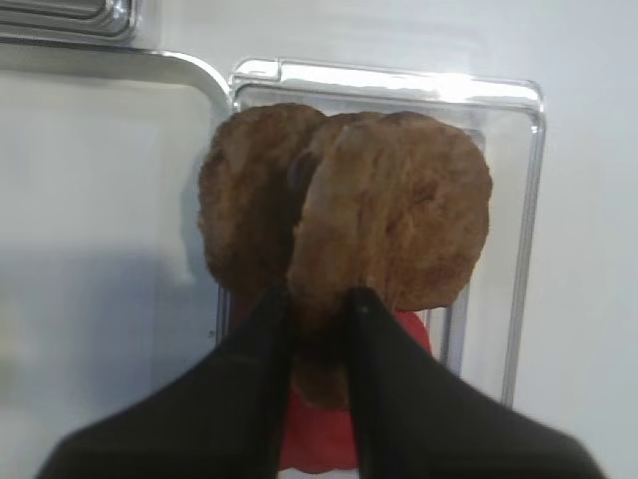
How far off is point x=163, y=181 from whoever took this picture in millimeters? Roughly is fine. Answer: 249 mm
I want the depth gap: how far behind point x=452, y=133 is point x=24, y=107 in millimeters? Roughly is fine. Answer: 37 mm
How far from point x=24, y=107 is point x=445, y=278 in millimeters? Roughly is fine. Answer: 221 mm
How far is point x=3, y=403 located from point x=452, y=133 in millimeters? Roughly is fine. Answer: 265 mm
